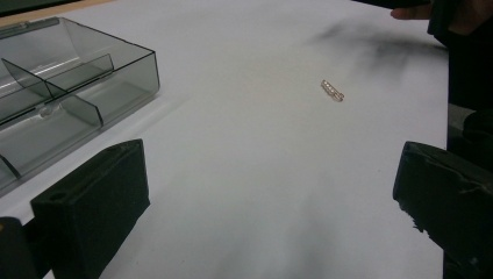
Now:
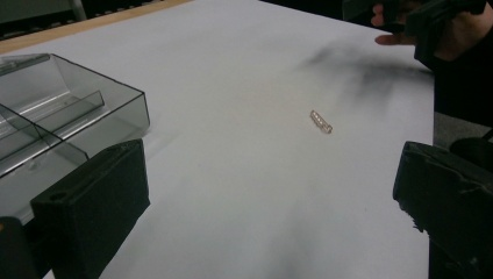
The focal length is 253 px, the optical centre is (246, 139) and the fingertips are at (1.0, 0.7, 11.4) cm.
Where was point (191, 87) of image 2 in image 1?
[200, 57]
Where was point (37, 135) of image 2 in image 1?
[48, 93]
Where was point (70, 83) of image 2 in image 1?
[80, 50]
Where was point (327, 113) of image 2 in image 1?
[338, 83]
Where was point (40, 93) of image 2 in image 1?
[49, 58]
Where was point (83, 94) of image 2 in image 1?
[92, 58]
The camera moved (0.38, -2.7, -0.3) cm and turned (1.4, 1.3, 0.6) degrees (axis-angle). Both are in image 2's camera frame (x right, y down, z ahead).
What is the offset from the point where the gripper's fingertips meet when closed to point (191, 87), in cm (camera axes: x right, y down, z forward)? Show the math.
In image 1: (200, 57)
Lens distortion: small
With the camera's turn undone = (200, 57) rotated by (-1.4, -1.3, -0.6) degrees = (194, 64)
Parallax in y = 64 - 87 = -23 px
Pixels from centre = 64 - 139 = -75 px
Depth = (focal length * move down - pixels from centre * move ahead) / parallax = (253 * (-2.7) - (-75) * (-0.3)) / (-23) = (-683.1 - 22.5) / (-23) = -705.6 / (-23) = 30.7 cm
Right of the camera = (x - centre x) * depth / focal length = (191 - 246) * 30.7 / 253 = -6.7 cm
Down from the camera = (y - centre y) * depth / focal length = (87 - 139) * 30.7 / 253 = -6.3 cm
Offset = (right, down, depth) - fingertips = (-6.7, -6.3, 30.7) - (1.0, 0.7, 11.4) = (-7.7, -7.0, 19.3) cm
Between the fingers? no
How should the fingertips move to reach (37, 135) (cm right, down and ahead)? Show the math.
In image 1: (48, 93)
Lens distortion: small
With the camera's turn undone = (48, 93) rotated by (-1.4, -1.3, -0.6) degrees = (39, 101)
Parallax in y = 101 - 135 = -34 px
Pixels from centre = 101 - 139 = -38 px
Depth = (focal length * move down - pixels from centre * move ahead) / parallax = (253 * (-2.7) - (-38) * (-0.3)) / (-34) = (-683.1 - 11.4) / (-34) = -694.5 / (-34) = 20.4 cm
Right of the camera ~ -17.0 cm
Down from the camera ~ -0.4 cm
Offset = (right, down, depth) - fingertips = (-17.0, -0.4, 20.4) - (1.0, 0.7, 11.4) = (-18.0, -1.1, 9.0) cm
Between the fingers? no
